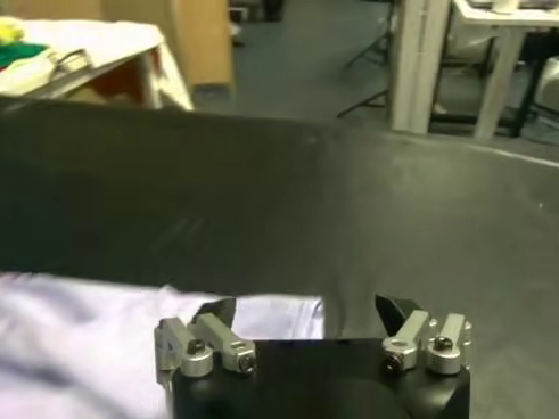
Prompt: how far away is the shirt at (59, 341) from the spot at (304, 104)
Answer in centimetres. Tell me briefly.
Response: Straight-line distance, the spot at (304, 104) to the shirt at (59, 341): 250.3 centimetres.

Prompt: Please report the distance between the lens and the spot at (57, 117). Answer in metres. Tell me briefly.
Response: The spot at (57, 117) is at a depth of 0.633 metres.

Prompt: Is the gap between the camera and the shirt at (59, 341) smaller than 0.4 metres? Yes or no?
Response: yes

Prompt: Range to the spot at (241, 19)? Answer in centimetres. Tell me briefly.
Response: The estimated depth of the spot at (241, 19) from the camera is 467.2 centimetres.

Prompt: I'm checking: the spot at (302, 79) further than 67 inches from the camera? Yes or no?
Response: yes

